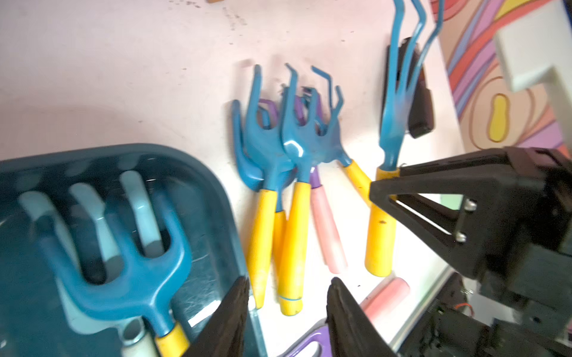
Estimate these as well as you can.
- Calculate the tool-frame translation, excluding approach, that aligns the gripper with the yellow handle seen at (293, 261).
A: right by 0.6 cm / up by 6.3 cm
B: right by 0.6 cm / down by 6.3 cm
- B
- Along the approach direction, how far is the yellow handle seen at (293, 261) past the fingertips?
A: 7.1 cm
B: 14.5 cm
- A
